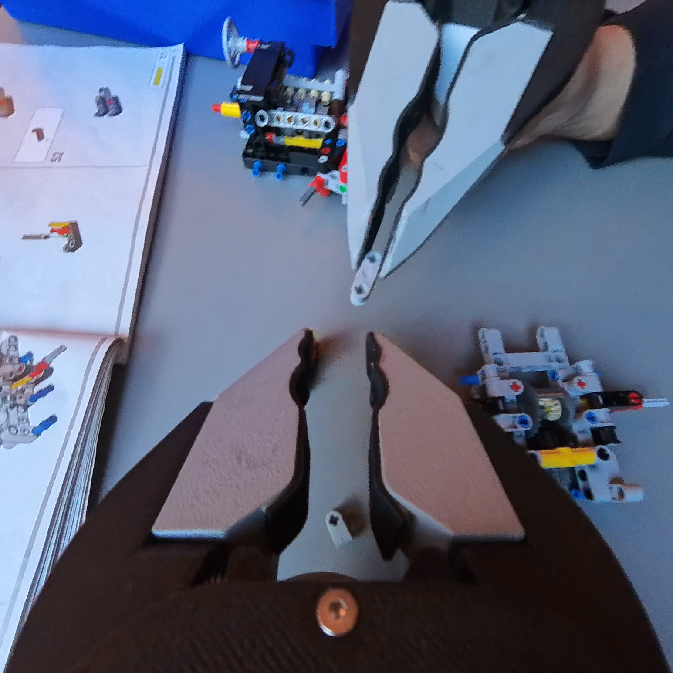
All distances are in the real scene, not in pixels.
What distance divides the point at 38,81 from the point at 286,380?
1.119 ft

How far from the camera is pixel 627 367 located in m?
0.192

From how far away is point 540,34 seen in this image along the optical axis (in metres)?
0.136

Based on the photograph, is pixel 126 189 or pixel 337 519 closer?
pixel 337 519

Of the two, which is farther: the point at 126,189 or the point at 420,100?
the point at 126,189

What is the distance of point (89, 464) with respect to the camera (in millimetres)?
158

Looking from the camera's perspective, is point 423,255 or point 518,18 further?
point 423,255

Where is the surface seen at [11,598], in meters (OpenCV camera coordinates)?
(-0.130, 0.105, 0.133)

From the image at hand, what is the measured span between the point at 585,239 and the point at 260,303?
0.210 meters

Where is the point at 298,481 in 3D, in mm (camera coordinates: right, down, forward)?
(-8, 31, 71)

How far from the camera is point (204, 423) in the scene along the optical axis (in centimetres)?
8.7

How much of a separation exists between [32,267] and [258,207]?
0.135 meters

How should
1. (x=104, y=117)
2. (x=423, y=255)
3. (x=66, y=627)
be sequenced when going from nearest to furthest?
(x=66, y=627)
(x=423, y=255)
(x=104, y=117)

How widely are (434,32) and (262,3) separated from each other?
7.15 inches

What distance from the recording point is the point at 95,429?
16.4 centimetres

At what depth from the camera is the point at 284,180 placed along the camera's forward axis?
0.249 m

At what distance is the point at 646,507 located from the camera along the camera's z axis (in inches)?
6.28

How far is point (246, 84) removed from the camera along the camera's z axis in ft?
0.704

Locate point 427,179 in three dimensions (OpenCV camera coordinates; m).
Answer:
(0.035, -0.059, 0.139)

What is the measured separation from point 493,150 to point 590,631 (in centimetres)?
14.5

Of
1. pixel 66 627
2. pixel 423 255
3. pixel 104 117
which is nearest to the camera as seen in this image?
pixel 66 627

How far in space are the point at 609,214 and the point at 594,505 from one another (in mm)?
190

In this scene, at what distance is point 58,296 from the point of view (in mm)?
202
